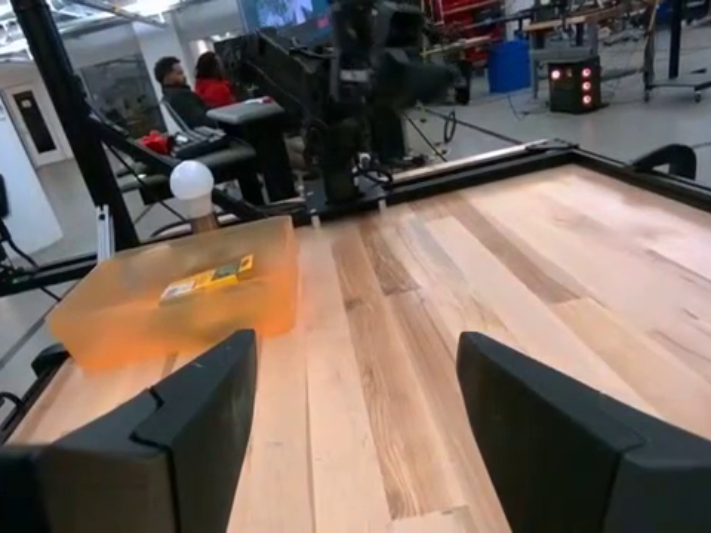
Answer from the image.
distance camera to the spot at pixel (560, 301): 445 millimetres.
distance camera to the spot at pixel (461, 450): 311 millimetres.
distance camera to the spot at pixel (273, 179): 1231 millimetres.
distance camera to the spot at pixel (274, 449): 339 millimetres.
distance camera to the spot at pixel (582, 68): 4147 millimetres.
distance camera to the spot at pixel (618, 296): 437 millimetres.
